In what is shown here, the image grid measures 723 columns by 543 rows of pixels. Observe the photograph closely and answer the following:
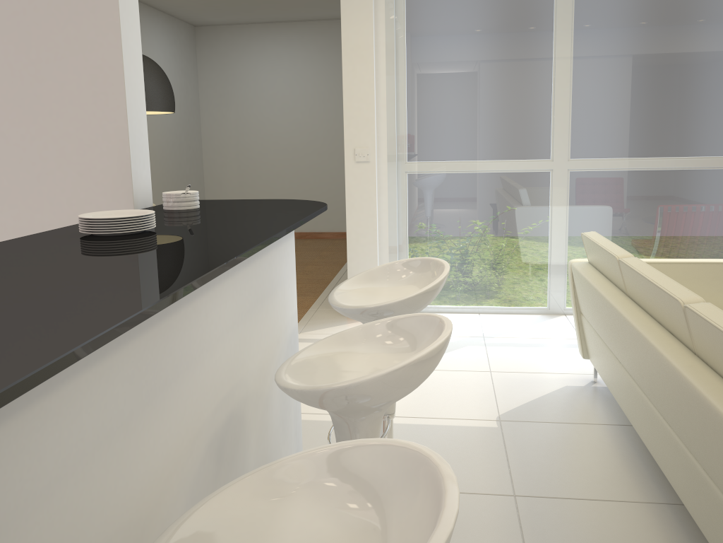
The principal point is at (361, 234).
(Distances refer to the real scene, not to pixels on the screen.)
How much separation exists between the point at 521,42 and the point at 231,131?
220 inches

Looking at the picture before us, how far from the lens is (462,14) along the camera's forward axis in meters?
4.93

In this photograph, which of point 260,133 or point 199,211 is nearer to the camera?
point 199,211

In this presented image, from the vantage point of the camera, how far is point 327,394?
1354mm

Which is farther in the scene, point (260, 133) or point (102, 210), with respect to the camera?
point (260, 133)

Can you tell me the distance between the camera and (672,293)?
215cm

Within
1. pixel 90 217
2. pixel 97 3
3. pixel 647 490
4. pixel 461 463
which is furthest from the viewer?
pixel 461 463

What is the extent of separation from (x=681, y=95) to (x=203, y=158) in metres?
6.82

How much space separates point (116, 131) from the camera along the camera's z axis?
2.39 metres

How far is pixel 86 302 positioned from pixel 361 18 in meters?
4.30

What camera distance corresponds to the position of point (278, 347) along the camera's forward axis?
2.14m

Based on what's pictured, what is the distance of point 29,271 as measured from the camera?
1.27 m

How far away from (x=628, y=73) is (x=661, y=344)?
329 centimetres

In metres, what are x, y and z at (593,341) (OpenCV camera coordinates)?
(1.25, 0.58, 3.38)

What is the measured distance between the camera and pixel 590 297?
318 cm

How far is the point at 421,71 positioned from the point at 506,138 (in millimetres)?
874

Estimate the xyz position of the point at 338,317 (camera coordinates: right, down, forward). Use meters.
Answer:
(-0.19, 0.69, 5.22)

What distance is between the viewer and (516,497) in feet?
8.42

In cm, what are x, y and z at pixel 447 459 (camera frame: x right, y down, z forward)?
(40, 103, 288)

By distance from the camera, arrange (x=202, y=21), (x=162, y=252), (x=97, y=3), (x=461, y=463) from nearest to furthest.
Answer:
1. (x=162, y=252)
2. (x=97, y=3)
3. (x=461, y=463)
4. (x=202, y=21)

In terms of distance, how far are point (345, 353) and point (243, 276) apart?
0.36 meters

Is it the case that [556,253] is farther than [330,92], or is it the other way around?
[330,92]

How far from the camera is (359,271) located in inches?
204
